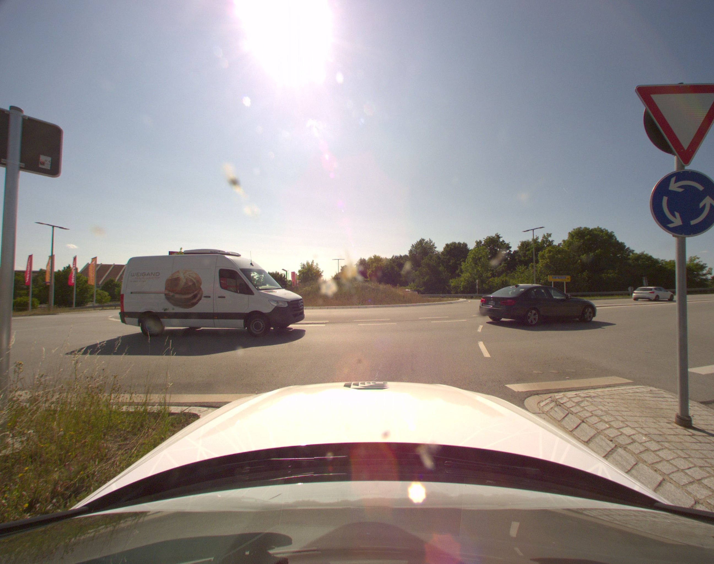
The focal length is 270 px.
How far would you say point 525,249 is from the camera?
56685 mm

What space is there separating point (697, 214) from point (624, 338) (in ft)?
20.5

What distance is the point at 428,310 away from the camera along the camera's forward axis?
50.3ft

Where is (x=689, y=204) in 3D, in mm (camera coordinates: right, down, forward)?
(2963, -677, 2416)

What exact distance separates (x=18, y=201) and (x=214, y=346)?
16.5 feet

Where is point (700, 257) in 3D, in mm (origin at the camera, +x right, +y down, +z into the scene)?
(57587, -3769, 45519)

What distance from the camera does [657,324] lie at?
9.39 m

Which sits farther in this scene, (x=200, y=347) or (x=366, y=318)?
(x=366, y=318)

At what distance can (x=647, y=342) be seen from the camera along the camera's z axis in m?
6.44

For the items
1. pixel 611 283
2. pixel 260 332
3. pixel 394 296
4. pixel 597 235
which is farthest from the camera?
pixel 597 235

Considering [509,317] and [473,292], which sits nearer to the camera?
[509,317]

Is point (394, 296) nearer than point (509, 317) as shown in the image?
No

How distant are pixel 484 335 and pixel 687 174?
229 inches

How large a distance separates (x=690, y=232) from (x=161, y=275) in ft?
36.7

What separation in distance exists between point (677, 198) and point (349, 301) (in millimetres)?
20950

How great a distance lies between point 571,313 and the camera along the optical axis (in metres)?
9.82

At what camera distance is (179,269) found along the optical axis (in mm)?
8456

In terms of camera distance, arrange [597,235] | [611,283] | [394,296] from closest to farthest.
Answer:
[394,296]
[611,283]
[597,235]

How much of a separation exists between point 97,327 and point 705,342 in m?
20.2

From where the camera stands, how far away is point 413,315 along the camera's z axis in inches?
510

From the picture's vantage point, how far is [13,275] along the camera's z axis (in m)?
2.28

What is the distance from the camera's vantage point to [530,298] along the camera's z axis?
9.49 metres

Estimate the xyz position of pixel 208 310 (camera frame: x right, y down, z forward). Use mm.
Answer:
(-4710, 922, 8218)
